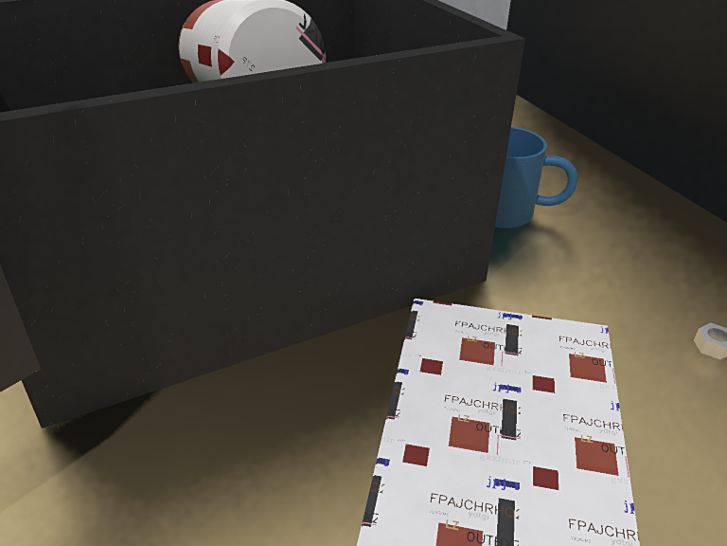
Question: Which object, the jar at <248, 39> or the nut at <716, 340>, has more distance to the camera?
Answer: The nut is further away.

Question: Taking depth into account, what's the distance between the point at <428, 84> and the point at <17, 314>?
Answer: Just about 29.3 cm.

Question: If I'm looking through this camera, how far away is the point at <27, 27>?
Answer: 53.4 cm.

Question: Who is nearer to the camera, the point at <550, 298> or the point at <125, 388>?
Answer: It's the point at <125, 388>.

